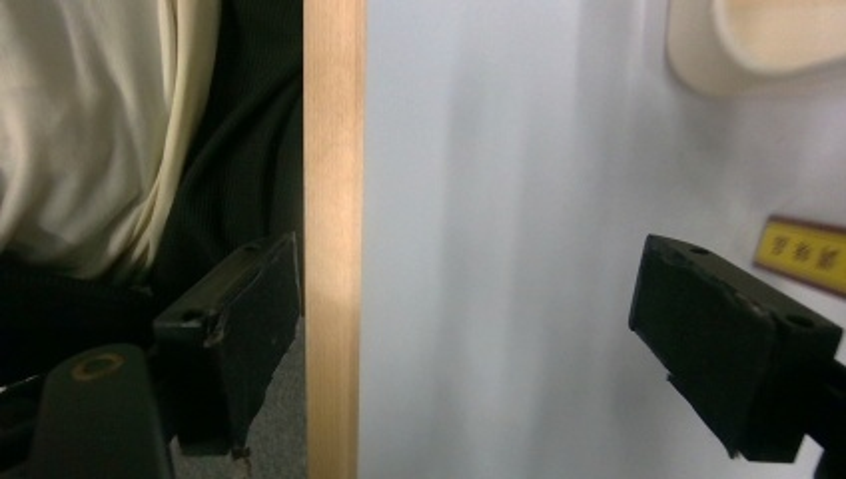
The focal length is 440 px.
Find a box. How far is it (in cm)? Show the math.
Pixel: (805, 256)
Edge pixels: (798, 280), (813, 222)
Apparent size = sqrt((813 - 798)**2 + (280 - 222)**2) = 60 px
True size ~ 2.3 cm
Distance from the camera = focal length * true size / apparent size = 440 * 2.3 / 60 = 16.9 cm
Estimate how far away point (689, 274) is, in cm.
8.1
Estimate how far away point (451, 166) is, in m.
0.19
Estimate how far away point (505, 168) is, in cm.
18.9
